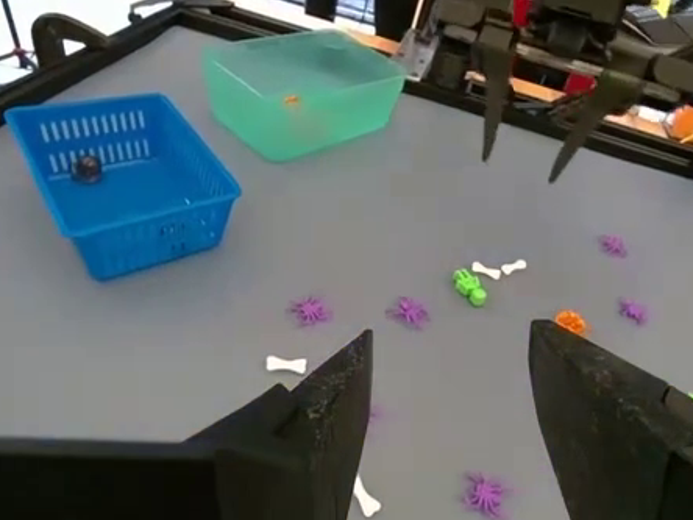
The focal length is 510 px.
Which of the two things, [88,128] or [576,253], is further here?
[576,253]

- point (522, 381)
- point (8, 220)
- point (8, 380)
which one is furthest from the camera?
point (8, 220)

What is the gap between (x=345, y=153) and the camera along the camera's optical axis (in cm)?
52.4

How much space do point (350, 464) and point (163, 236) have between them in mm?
298

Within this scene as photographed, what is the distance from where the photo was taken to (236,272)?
38.2cm

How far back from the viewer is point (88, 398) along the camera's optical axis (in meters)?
0.295

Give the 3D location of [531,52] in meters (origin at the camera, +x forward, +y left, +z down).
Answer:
(0.341, -0.129, -0.145)

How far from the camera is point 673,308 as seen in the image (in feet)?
1.415

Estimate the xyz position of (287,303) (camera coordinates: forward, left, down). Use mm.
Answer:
(367, 41, 31)

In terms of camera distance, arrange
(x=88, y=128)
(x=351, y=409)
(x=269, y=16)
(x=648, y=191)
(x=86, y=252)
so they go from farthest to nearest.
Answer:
(x=269, y=16) → (x=648, y=191) → (x=88, y=128) → (x=86, y=252) → (x=351, y=409)

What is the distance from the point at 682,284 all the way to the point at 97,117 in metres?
0.541

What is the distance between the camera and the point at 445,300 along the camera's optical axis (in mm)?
394

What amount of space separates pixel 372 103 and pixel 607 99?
0.852 ft

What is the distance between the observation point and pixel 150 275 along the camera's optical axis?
367 mm

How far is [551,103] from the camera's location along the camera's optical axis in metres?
0.660

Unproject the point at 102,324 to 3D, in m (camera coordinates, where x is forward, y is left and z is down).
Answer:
(0.332, 0.153, 0.040)

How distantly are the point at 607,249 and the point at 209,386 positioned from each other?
0.390m

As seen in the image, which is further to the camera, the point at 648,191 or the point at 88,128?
the point at 648,191

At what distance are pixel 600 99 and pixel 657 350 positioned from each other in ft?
0.695

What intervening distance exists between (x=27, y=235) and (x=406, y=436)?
0.298 meters

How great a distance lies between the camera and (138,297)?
1.154 ft

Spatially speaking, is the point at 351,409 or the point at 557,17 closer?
the point at 351,409

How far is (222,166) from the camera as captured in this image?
1.231 ft
